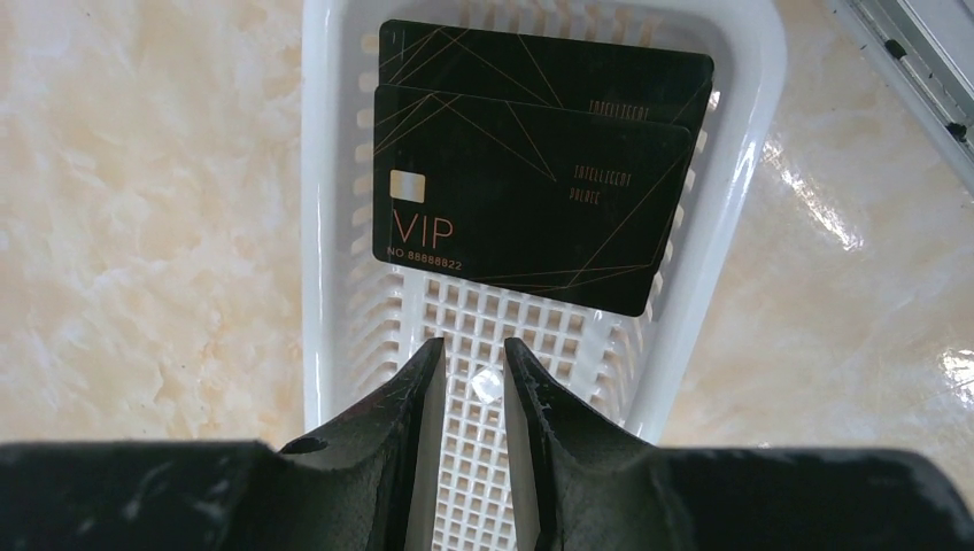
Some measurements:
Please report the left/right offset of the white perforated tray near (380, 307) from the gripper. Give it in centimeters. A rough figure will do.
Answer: 4 cm to the left, more or less.
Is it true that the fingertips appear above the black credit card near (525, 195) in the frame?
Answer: No.
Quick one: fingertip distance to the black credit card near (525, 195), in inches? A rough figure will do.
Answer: Roughly 2 in.
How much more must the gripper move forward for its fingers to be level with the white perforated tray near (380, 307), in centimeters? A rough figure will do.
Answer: Roughly 3 cm.
